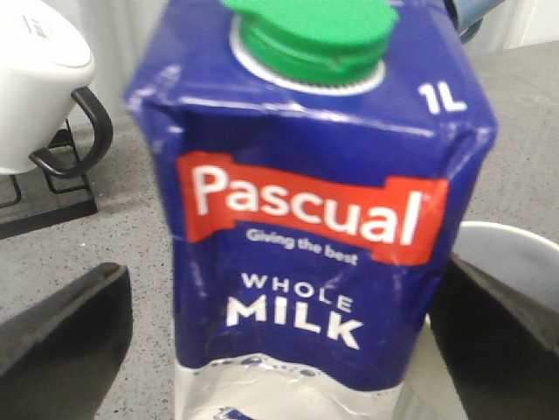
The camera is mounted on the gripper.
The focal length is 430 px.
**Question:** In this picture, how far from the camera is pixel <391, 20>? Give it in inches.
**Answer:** 3.1

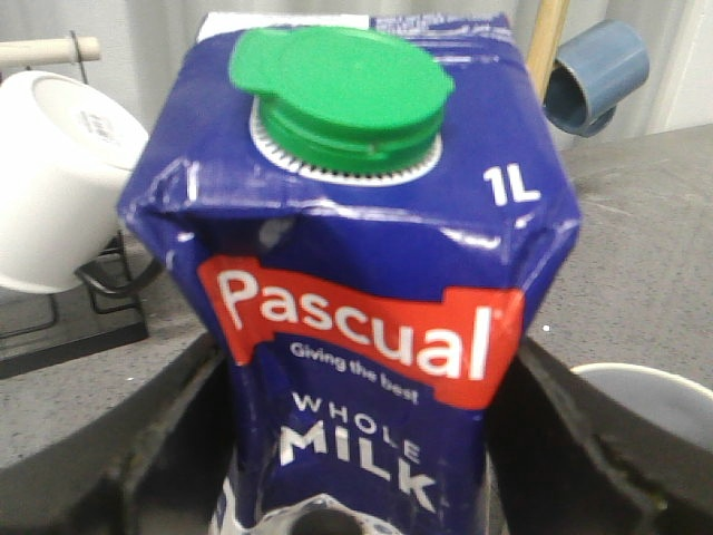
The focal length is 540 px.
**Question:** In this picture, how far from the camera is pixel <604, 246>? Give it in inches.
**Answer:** 18.8

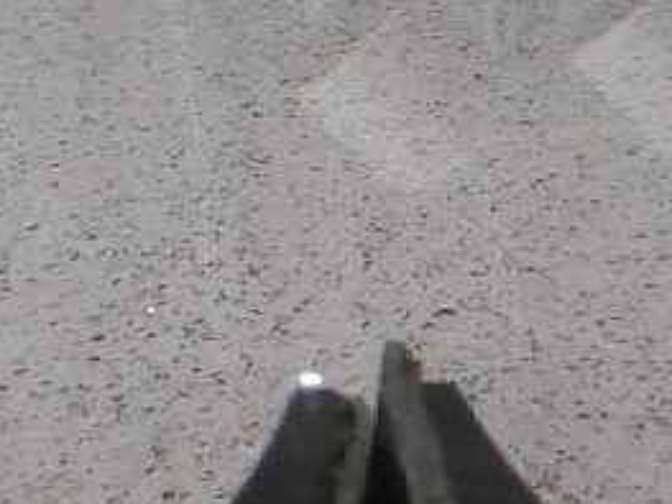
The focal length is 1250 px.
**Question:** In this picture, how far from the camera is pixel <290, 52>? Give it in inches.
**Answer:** 15.4

